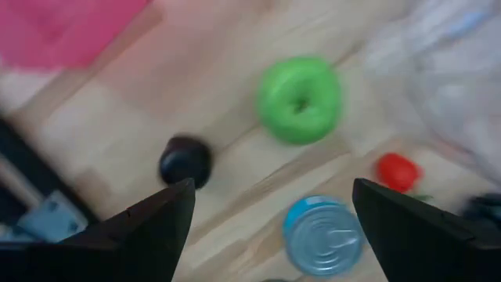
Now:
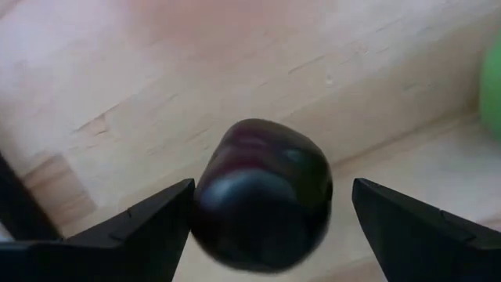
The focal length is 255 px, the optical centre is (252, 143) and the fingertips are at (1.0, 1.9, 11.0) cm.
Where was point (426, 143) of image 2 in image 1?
[252, 137]
